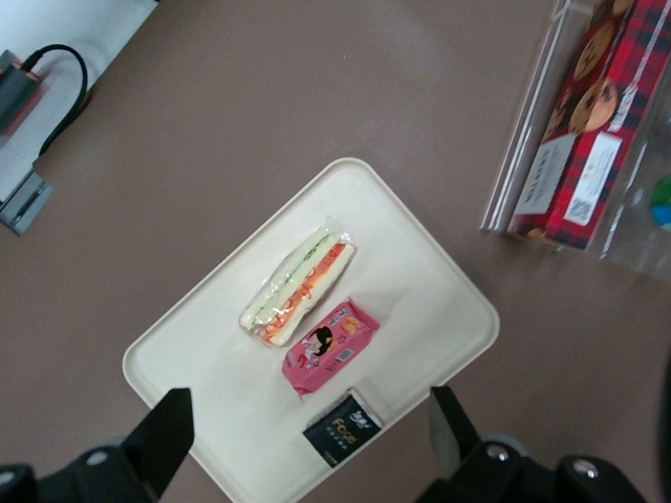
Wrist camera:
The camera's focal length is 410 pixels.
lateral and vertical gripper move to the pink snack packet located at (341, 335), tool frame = right 0.01 m and down 0.07 m
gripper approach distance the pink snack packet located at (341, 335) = 0.25 m
